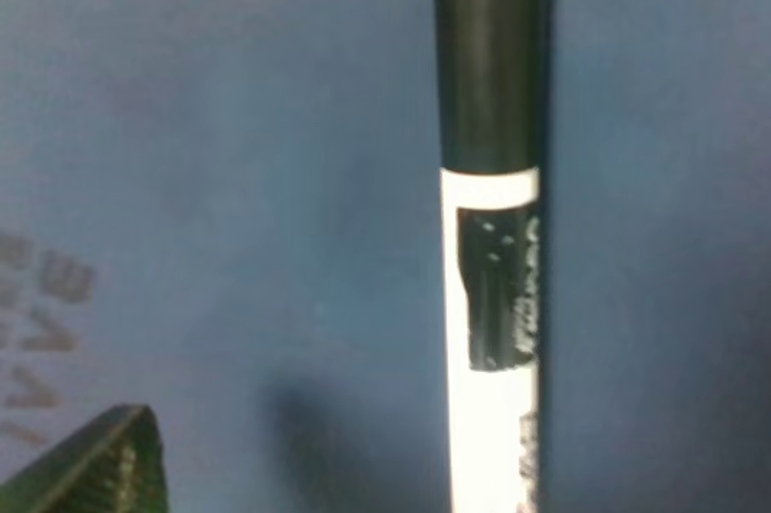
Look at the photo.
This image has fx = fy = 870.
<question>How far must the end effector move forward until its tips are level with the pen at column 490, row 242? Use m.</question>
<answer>0.022 metres</answer>
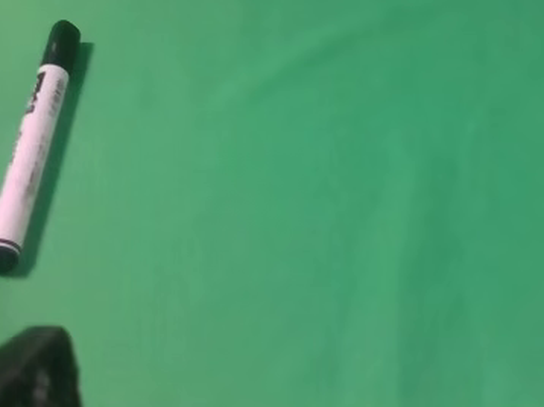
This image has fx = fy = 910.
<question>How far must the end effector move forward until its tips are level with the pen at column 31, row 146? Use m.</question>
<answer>0.302 metres</answer>
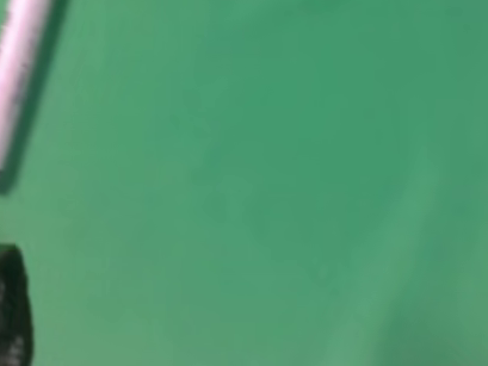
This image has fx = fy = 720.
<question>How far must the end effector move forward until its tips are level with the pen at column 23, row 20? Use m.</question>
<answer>0.188 metres</answer>
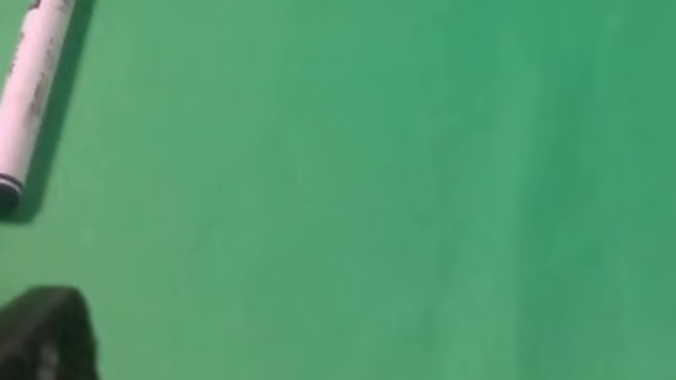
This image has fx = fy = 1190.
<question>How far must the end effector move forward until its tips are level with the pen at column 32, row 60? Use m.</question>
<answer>0.298 metres</answer>
